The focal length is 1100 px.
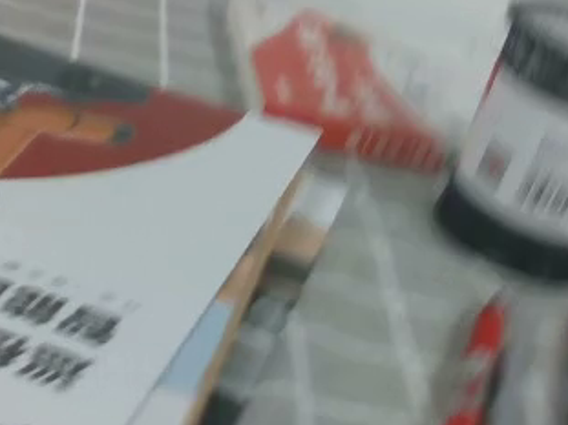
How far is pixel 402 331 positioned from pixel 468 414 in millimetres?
61

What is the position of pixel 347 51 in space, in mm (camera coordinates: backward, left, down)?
(-647, -36, -92)

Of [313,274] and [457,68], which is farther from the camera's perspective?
[457,68]

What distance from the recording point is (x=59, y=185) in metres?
0.427

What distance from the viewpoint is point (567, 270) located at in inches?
19.83

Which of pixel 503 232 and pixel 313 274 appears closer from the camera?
pixel 313 274

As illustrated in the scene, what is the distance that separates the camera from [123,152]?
467 mm

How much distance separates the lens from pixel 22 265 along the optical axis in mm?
370

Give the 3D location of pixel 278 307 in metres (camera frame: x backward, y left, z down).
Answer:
(-0.419, 0.002, 0.036)

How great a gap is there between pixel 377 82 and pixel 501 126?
0.136 meters

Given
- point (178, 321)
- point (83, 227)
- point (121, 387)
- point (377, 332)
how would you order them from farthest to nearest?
point (377, 332) > point (83, 227) > point (178, 321) > point (121, 387)

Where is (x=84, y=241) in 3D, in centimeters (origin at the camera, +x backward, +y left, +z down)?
(-39.3, 7.1, 1.0)

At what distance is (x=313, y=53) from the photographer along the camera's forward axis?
62.8 cm

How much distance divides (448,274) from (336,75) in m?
0.165

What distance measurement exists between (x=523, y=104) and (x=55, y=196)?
202 mm

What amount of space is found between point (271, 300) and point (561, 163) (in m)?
0.145

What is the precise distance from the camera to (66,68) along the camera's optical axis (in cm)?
53.2

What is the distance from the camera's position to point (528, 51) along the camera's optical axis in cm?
47.8

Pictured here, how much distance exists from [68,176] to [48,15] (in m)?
0.212

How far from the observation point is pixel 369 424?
37.8 centimetres

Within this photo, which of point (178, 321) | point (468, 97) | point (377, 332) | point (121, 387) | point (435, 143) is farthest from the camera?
point (468, 97)

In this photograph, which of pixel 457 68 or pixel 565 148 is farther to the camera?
pixel 457 68

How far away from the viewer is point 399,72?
64.3 cm
